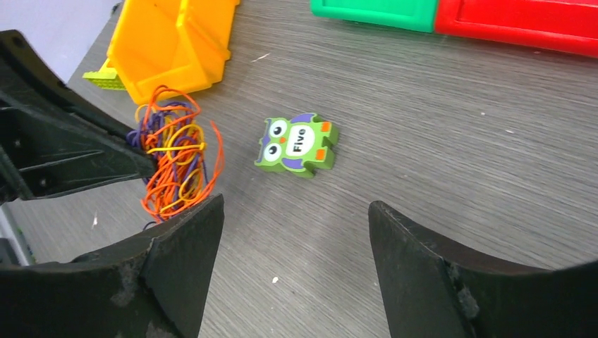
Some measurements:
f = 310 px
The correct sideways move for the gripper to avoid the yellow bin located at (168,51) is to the right.
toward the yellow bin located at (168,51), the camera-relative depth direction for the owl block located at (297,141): farther
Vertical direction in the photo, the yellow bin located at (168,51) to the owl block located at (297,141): down.
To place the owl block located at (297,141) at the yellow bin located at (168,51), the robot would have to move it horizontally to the left in the image.
